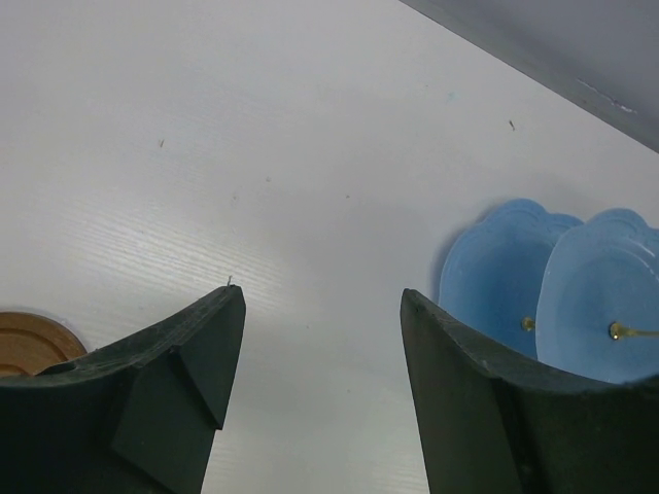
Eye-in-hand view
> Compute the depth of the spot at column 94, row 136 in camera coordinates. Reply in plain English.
The spot at column 94, row 136 sits 12in from the camera.
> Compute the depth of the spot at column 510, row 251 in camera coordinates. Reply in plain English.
The spot at column 510, row 251 sits 17in from the camera.
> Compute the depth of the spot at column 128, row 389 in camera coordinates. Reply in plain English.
The spot at column 128, row 389 sits 3in from the camera.
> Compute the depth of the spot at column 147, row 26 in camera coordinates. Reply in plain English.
The spot at column 147, row 26 sits 13in from the camera.
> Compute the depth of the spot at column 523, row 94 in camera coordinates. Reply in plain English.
The spot at column 523, row 94 sits 18in from the camera.
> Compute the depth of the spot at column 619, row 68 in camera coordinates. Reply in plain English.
The spot at column 619, row 68 sits 19in from the camera.
